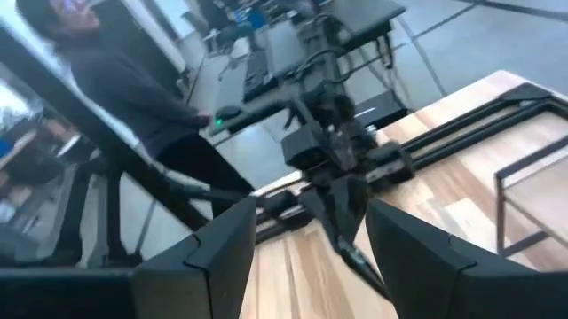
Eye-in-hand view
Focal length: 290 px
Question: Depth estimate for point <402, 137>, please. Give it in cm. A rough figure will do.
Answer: 68

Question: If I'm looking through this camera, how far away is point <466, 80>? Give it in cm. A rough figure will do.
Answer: 219

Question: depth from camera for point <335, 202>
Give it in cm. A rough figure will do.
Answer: 32

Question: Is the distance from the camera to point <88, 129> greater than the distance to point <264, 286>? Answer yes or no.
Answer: No.

